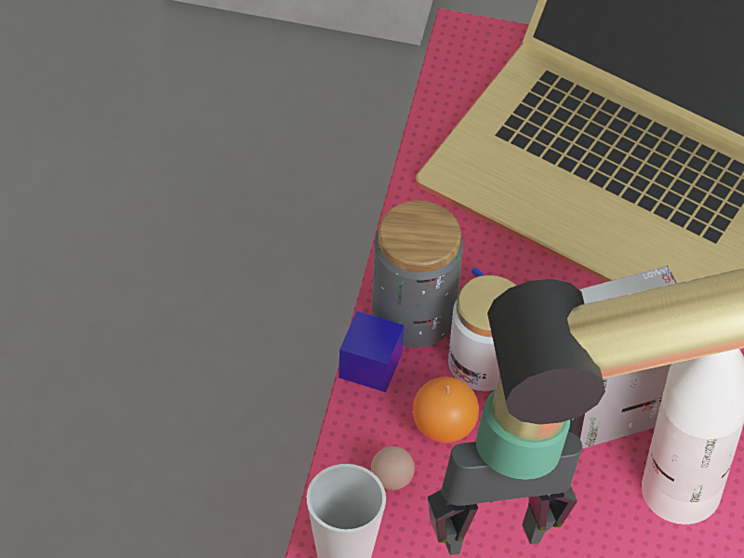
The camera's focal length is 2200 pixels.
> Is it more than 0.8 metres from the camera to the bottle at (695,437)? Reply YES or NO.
YES
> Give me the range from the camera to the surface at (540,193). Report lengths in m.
2.29
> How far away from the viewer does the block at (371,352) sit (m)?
2.12
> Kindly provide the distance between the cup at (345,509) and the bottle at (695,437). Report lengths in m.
0.33
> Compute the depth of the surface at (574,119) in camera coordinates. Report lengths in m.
2.35
